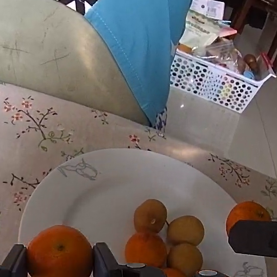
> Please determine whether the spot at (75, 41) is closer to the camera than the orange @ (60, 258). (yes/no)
no
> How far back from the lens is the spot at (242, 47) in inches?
88.0
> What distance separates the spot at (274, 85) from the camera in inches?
72.5
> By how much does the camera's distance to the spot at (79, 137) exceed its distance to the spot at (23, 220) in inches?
4.2
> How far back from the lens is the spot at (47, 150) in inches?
11.9
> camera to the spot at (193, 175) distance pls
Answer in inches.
12.6
